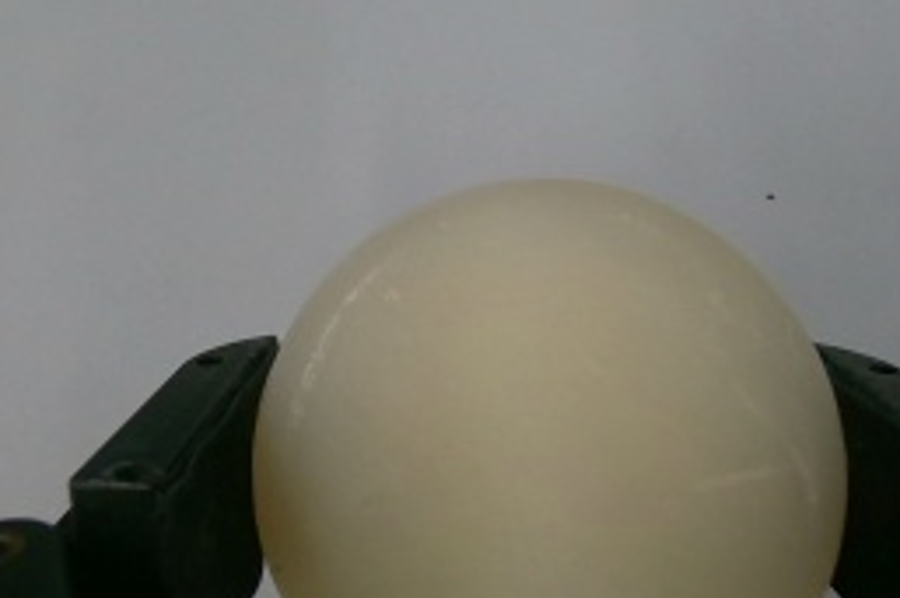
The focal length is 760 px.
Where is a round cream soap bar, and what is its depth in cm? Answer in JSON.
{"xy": [548, 456], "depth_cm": 6.8}
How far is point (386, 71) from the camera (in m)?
0.156
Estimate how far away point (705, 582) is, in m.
0.069
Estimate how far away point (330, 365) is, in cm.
7.4
